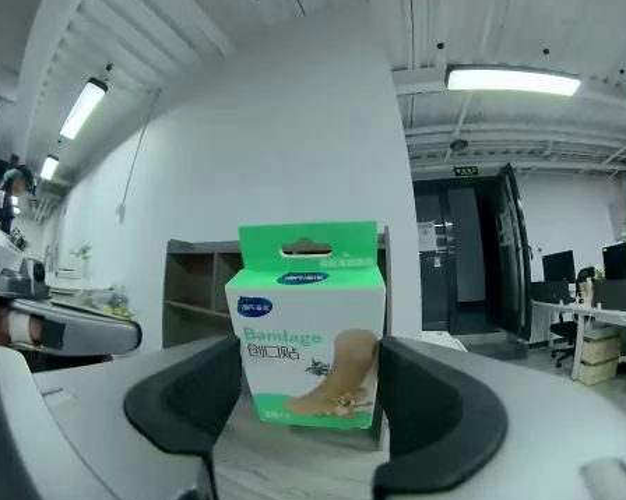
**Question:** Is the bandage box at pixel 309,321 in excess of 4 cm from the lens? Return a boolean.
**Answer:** true

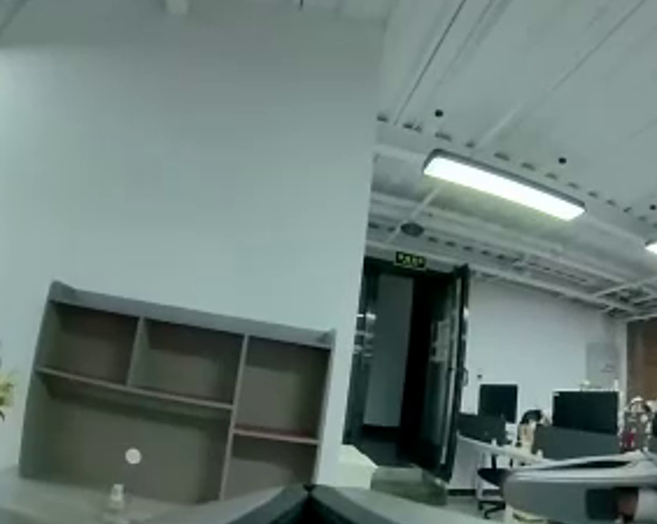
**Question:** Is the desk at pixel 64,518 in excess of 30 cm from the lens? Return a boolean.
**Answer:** true

